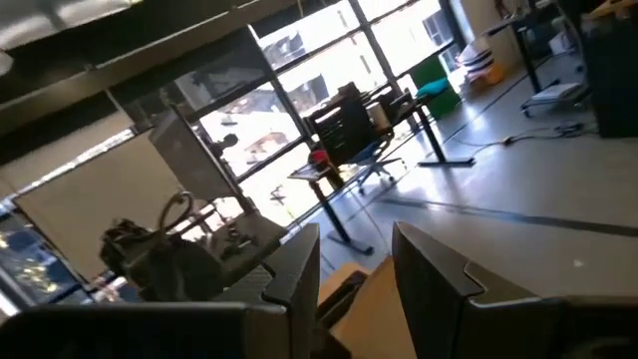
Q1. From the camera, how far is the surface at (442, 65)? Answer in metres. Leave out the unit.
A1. 4.197

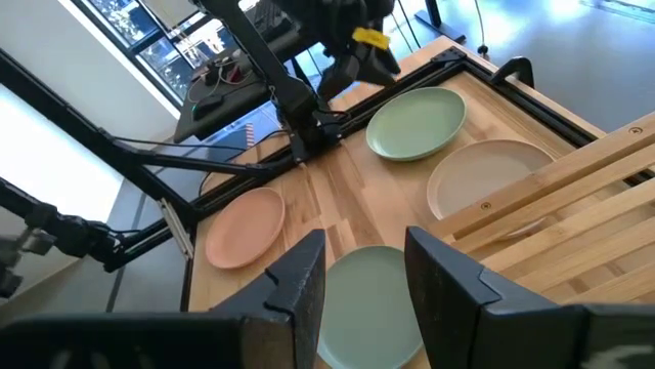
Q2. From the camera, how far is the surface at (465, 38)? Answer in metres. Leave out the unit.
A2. 2.401

